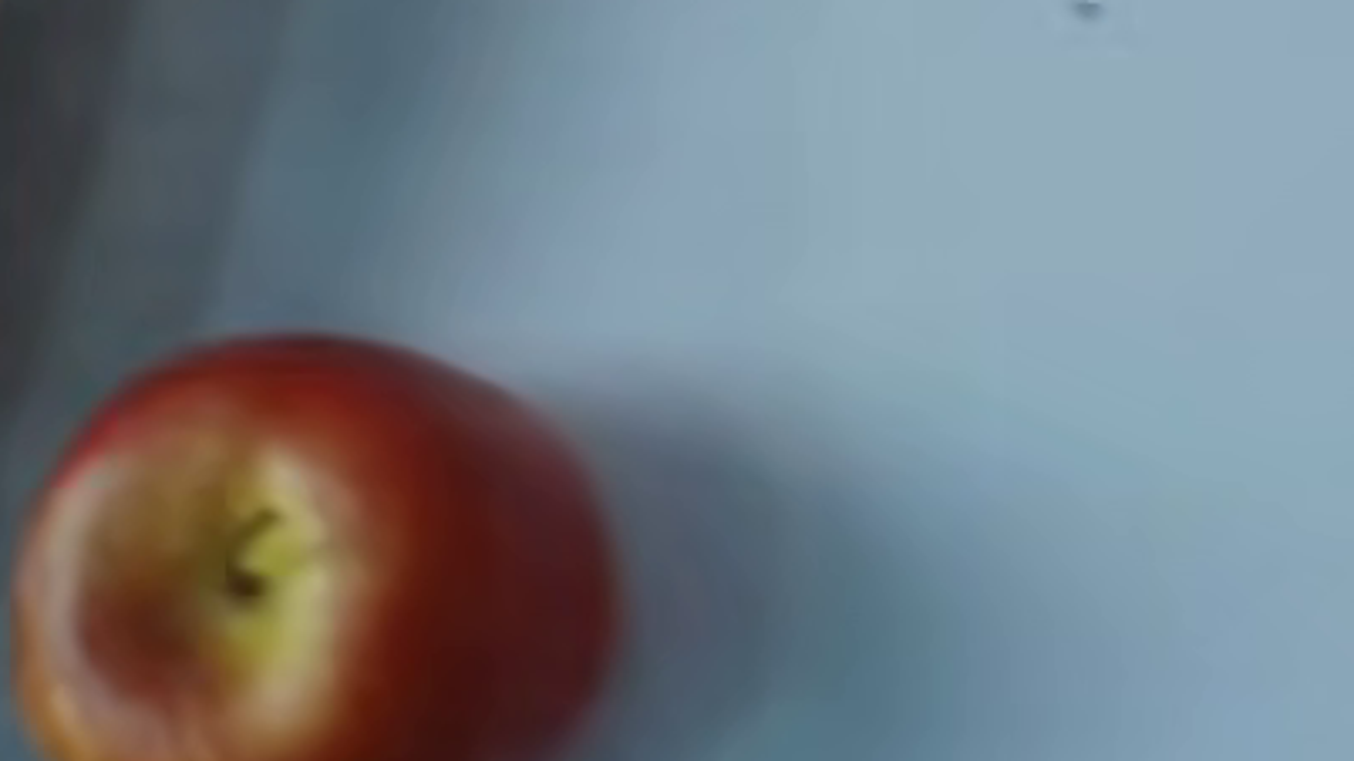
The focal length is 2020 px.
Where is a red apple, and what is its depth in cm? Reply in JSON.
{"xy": [308, 601], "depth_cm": 27.1}
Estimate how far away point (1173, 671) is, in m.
0.324
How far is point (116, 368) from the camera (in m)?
0.351
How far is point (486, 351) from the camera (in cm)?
34.2
